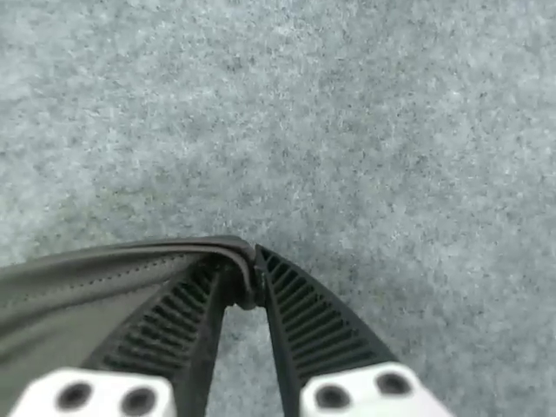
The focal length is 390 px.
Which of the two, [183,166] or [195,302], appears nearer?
[195,302]

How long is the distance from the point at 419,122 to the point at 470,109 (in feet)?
0.08

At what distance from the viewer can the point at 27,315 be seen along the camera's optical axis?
5.23 inches

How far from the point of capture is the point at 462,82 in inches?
6.70

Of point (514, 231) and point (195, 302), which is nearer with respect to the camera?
point (195, 302)

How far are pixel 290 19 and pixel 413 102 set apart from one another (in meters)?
0.06

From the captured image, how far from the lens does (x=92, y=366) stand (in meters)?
0.08

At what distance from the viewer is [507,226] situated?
0.536 feet

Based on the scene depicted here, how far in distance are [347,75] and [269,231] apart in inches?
2.88

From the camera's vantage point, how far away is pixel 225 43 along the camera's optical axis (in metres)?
0.16

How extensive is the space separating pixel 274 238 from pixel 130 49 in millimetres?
94

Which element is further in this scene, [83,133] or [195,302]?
[83,133]

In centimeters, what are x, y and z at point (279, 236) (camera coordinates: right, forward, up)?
(0.3, 15.4, -1.4)

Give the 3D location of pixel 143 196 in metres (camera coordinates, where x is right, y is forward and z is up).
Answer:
(-0.049, 0.151, 0.002)

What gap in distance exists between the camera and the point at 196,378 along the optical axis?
8.9 cm

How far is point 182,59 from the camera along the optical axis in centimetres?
15.8

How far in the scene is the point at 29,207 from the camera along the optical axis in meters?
0.15

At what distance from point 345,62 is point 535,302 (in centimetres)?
12.6

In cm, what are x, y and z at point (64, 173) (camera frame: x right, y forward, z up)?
(-7.8, 14.9, 1.1)

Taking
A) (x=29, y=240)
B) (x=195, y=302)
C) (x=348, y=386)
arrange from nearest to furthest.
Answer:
1. (x=348, y=386)
2. (x=195, y=302)
3. (x=29, y=240)

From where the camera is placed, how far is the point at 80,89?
153 millimetres

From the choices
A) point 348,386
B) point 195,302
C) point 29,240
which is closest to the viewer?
point 348,386

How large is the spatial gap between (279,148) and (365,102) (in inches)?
1.65
